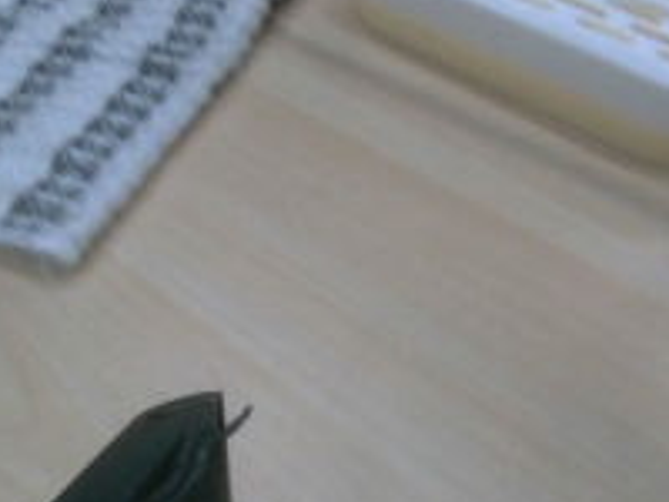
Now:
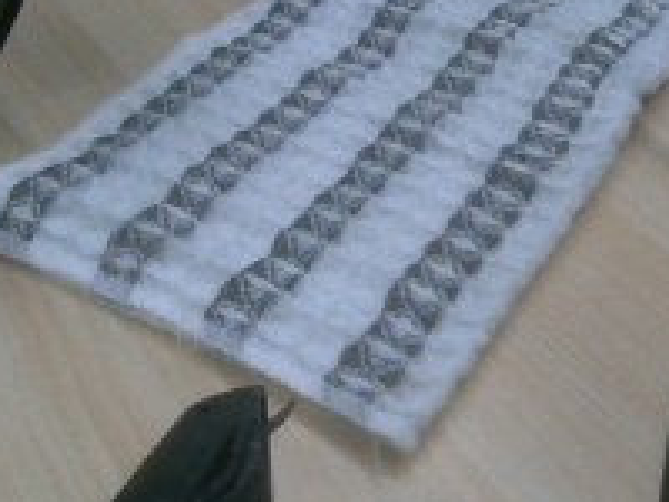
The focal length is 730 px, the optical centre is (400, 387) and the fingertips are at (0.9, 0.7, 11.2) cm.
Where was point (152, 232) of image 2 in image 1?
out of view
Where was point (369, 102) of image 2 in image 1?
[40, 31]
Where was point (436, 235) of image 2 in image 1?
[94, 115]
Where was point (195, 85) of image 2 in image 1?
out of view
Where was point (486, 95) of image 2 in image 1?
[140, 13]
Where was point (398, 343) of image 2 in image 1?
[61, 192]
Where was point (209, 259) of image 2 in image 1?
out of view
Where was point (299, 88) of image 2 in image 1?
out of view
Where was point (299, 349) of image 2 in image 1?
out of view
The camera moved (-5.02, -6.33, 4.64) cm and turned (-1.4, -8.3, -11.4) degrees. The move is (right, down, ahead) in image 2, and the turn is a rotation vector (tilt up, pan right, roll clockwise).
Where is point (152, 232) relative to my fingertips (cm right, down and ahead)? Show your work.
Same point in image 1: out of view, so can't triangulate
Depth ≈ 18.1 cm
Right of the camera = (x − centre x) × depth / focal length = (152 − 400) × 18.1 / 730 = -6.1 cm
Down from the camera = (y − centre y) × depth / focal length = (232 − 387) × 18.1 / 730 = -3.8 cm
Offset = (right, down, depth) − fingertips = (-6.1, -3.8, 18.1) − (0.9, 0.7, 11.2) = (-7.0, -4.5, 6.9) cm
Between the fingers? no
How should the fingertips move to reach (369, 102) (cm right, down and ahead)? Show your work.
Same point in image 1: (40, 31)
Lens distortion: small
Corrected for the turn = (40, 31) rotated by (1.4, 8.3, 11.4) degrees = (233, -24)
Disparity in x = 233 − 369 = -136 px
Pixels from centre = 233 − 400 = -167 px
Depth = (focal length × move right − pixels from centre × move ahead) / disparity = (730 × (-5.02) − (-167) × 4.64) / (-136) = (-3664.6 − (-774.88)) / (-136) = -2889.72 / (-136) = 21.2 cm
Right of the camera = (x − centre x) × depth / focal length = (369 − 400) × 21.2 / 730 = -0.9 cm
Down from the camera = (y − centre y) × depth / focal length = (102 − 387) × 21.2 / 730 = -8.3 cm
Offset = (right, down, depth) − fingertips = (-0.9, -8.3, 21.2) − (0.9, 0.7, 11.2) = (-1.8, -9.0, 10.0) cm
Between the fingers? no
